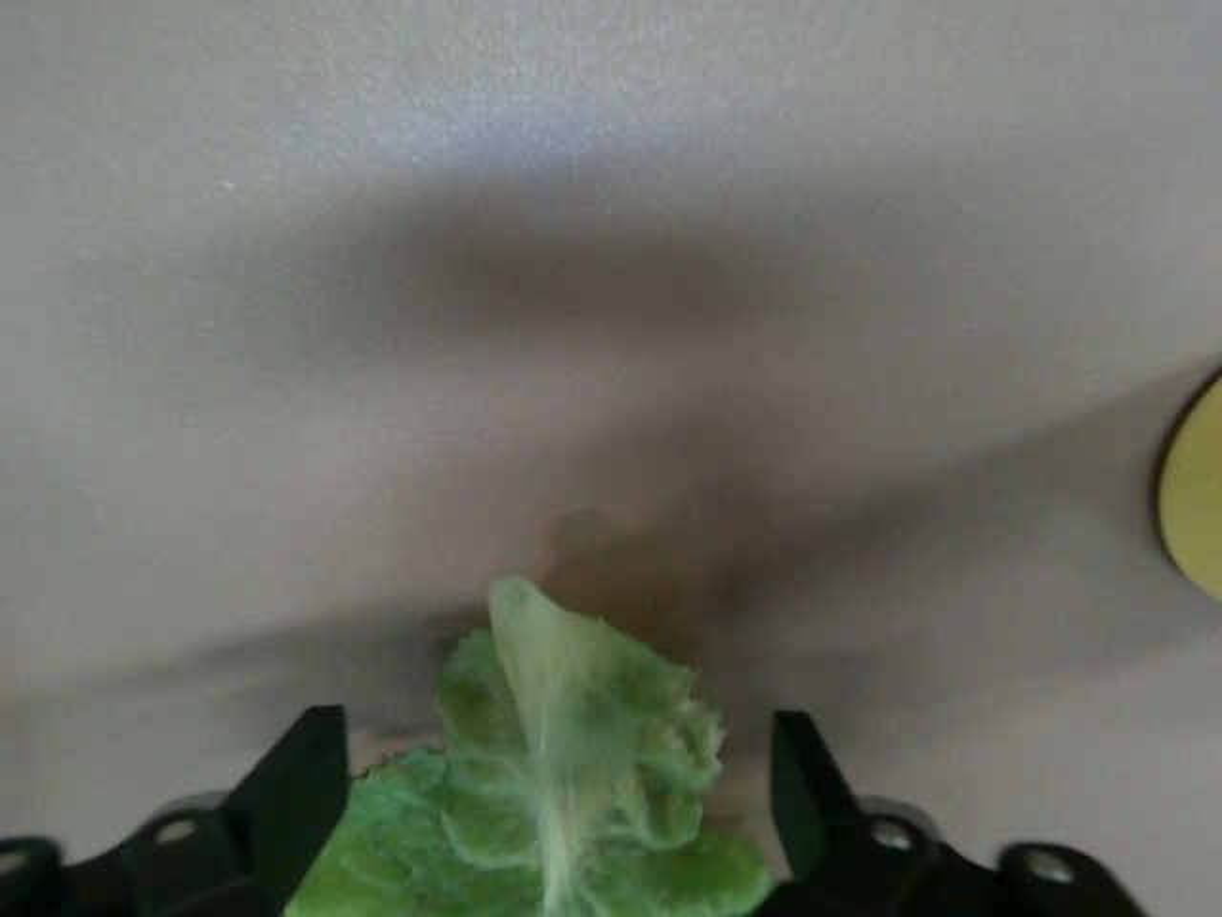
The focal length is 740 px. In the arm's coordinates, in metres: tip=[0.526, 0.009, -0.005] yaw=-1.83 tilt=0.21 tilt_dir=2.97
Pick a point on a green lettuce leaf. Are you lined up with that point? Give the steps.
Green lettuce leaf: pixel (558, 803)
Where the gripper would land: (567, 730)
Offset right in the picture ~ -0.002 m
Offset up in the picture ~ -0.006 m
Picture right, in the arm's axes = (cos(yaw), sin(yaw)) = (cos(-1.83), sin(-1.83)) = (-0.256, -0.967)
Picture up, in the arm's axes = (-sin(yaw), cos(yaw)) = (0.967, -0.256)
Move = offset right * picture right + offset up * picture up = -0.002 * (-0.256, -0.967) + (-0.006) * (0.967, -0.256) = (-0.005, 0.003) m
Goal = tip + move = (0.526, 0.009) + (-0.005, 0.003) = (0.521, 0.012) m
Length of the move = sqrt((-0.005)**2 + 0.003**2) = 0.006 m
Lined up (within 0.02 m)? 0.006 < 0.02, so yes
